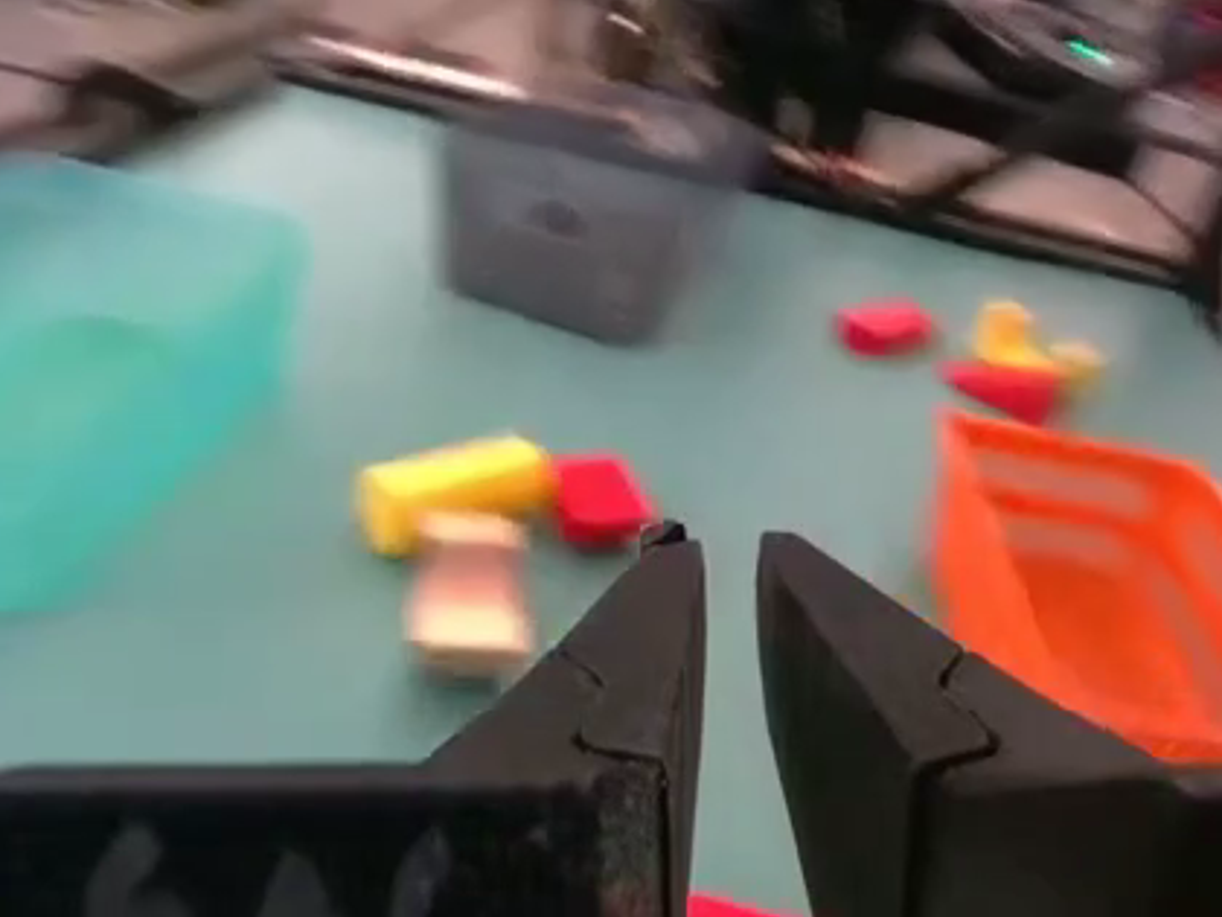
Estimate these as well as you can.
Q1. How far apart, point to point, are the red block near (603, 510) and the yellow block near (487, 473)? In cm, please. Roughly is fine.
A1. 4

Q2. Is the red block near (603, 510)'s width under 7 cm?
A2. yes

